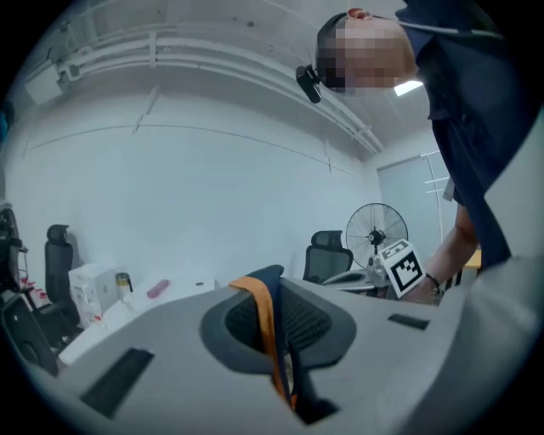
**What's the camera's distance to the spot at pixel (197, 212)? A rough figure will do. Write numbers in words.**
Ninety-six centimetres.

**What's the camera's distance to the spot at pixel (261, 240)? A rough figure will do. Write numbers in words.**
One hundred twenty centimetres.

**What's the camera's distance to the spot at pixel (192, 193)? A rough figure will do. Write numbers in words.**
Ninety-five centimetres.

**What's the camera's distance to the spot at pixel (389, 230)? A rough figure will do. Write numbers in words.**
One hundred ten centimetres.

